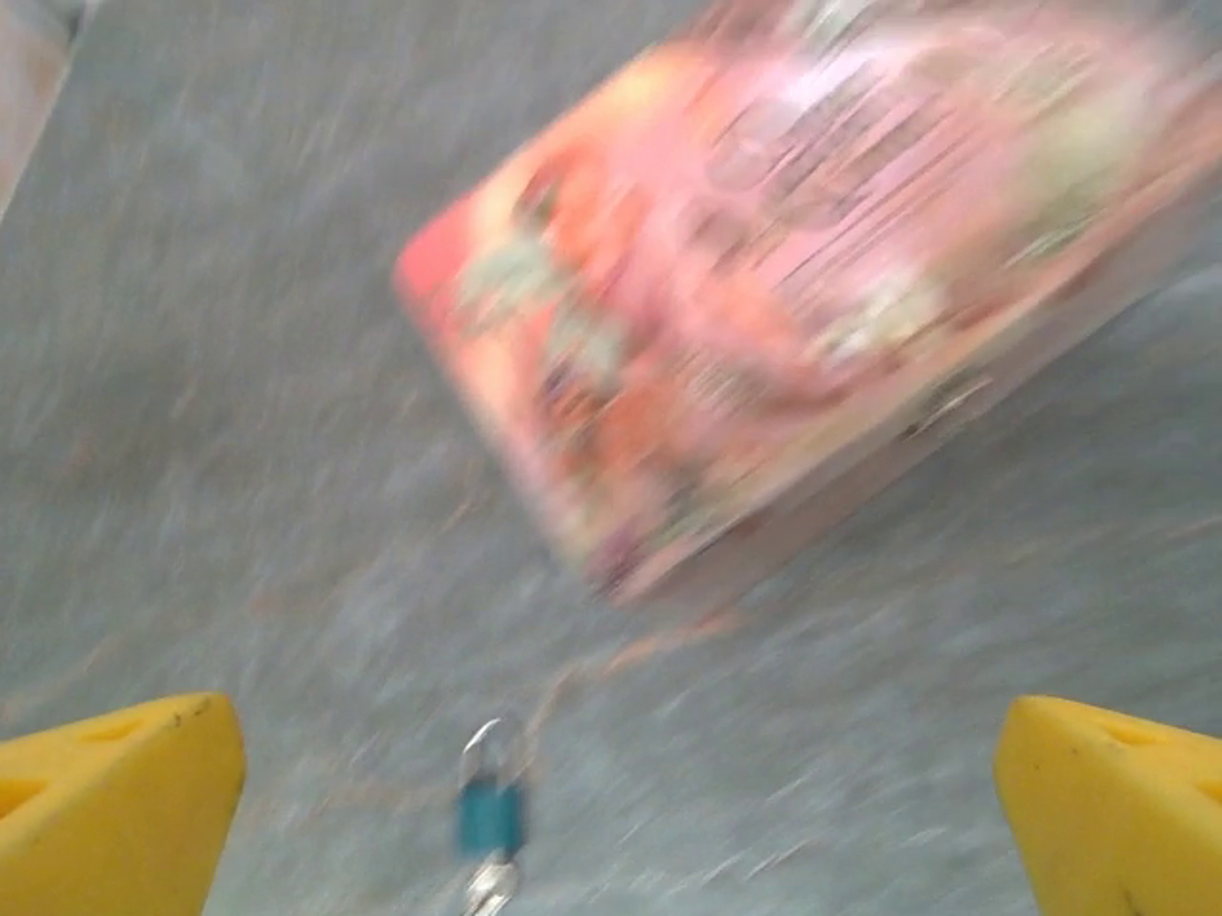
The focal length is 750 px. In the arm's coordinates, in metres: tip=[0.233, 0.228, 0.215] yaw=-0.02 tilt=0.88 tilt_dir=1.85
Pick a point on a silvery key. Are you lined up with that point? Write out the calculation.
Silvery key: at (487, 884)
Spot straight below the gripper: (803, 740)
Offset right in the image: about -0.125 m
Offset up in the image: about -0.053 m
Image right, in the arm's axes = (cos(yaw), sin(yaw)) = (cos(-0.02), sin(-0.02)) = (1.000, -0.020)
Image up, in the arm's axes = (-sin(yaw), cos(yaw)) = (0.020, 1.000)
Move = offset right * image right + offset up * image up = -0.125 * (1.000, -0.020) + (-0.053) * (0.020, 1.000) = (-0.126, -0.050) m
New position = tip + move = (0.233, 0.228) + (-0.126, -0.050) = (0.107, 0.178) m
Length of the move = sqrt((-0.126)^2 + (-0.050)^2) = 0.136 m
Lined up (within 0.02 m)? 0.136 >= 0.02, so no
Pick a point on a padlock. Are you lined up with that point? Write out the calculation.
Padlock: at (491, 810)
Spot straight below the gripper: (803, 740)
Offset right in the image: about -0.123 m
Offset up in the image: about -0.026 m
Image right, in the arm's axes = (cos(yaw), sin(yaw)) = (cos(-0.02), sin(-0.02)) = (1.000, -0.020)
Image up, in the arm's axes = (-sin(yaw), cos(yaw)) = (0.020, 1.000)
Move = offset right * image right + offset up * image up = -0.123 * (1.000, -0.020) + (-0.026) * (0.020, 1.000) = (-0.124, -0.024) m
New position = tip + move = (0.233, 0.228) + (-0.124, -0.024) = (0.109, 0.204) m
Length of the move = sqrt((-0.124)^2 + (-0.024)^2) = 0.126 m
Lined up (within 0.02 m)? 0.126 >= 0.02, so no
